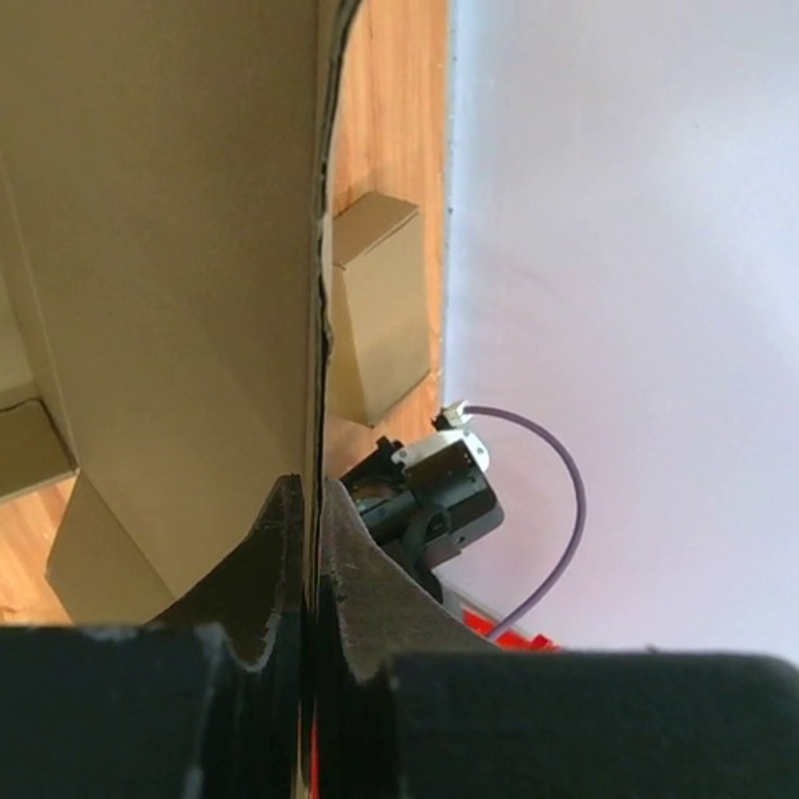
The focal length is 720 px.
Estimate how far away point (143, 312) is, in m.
0.190
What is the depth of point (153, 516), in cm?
25.2
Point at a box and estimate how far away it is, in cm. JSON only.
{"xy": [378, 320], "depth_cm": 59.2}
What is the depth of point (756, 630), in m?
0.724
